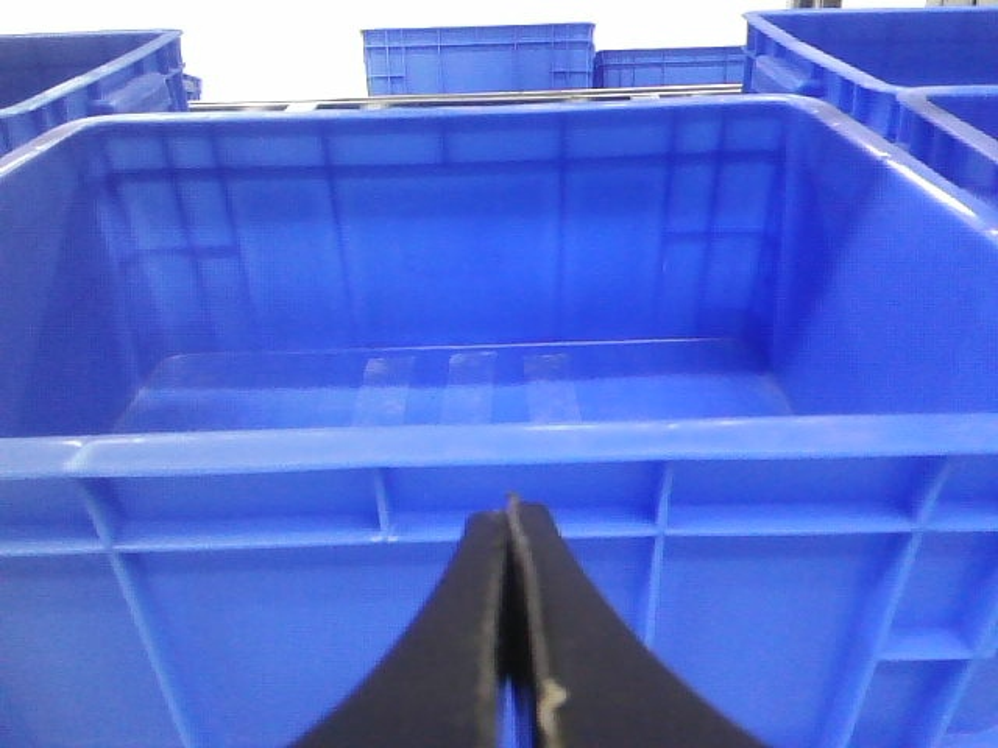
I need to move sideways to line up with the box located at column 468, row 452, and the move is one centimetre left.
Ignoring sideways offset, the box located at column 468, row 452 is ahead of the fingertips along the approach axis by six centimetres.
